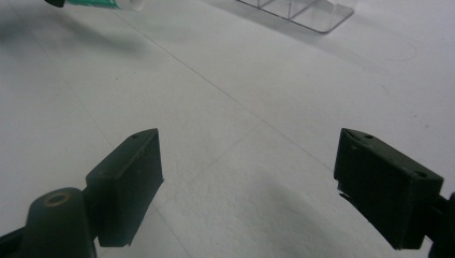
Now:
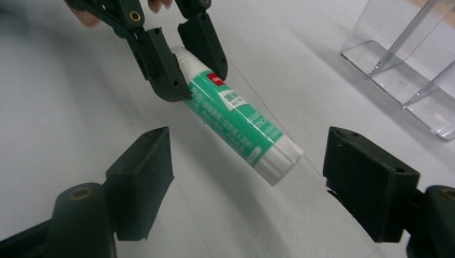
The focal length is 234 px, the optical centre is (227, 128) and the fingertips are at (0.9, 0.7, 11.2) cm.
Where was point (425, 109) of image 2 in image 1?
[308, 17]
